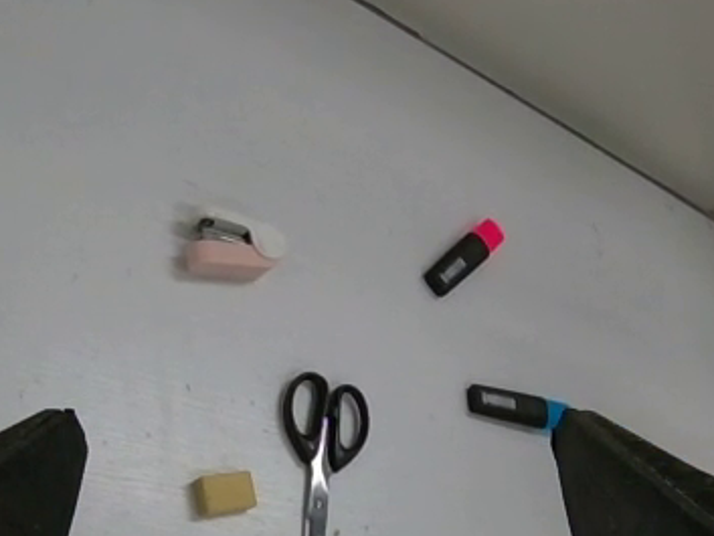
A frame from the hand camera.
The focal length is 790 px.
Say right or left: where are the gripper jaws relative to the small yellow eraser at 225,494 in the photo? Right.
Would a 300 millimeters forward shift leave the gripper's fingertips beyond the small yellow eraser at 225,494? Yes.
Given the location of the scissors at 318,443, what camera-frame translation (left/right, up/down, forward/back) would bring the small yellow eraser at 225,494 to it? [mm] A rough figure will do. 51 millimeters to the right; 22 millimeters up; 56 millimeters forward.
